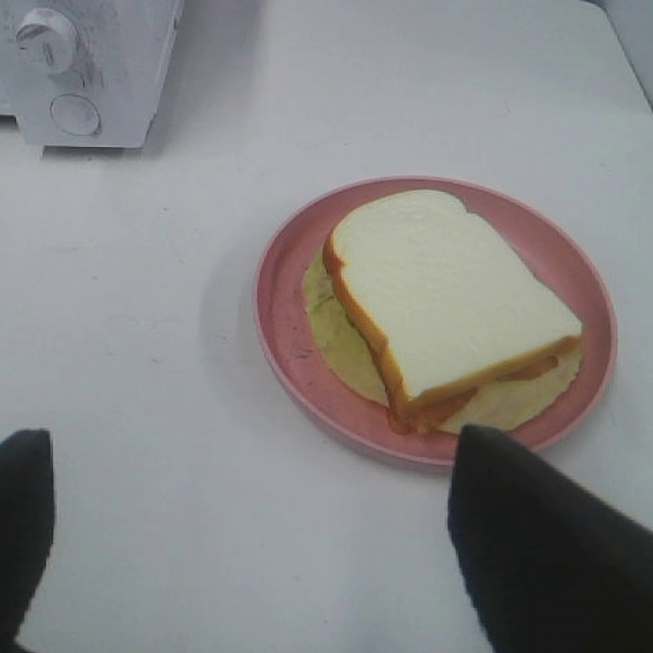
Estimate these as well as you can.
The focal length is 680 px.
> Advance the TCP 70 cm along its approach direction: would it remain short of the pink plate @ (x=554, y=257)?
No.
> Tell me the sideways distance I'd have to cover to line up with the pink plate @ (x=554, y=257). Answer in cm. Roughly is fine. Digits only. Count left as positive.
-20
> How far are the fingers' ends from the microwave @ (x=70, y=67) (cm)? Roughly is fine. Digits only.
41
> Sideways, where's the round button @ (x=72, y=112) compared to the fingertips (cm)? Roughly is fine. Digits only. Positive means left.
12
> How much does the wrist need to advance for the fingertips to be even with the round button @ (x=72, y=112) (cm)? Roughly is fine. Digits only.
41
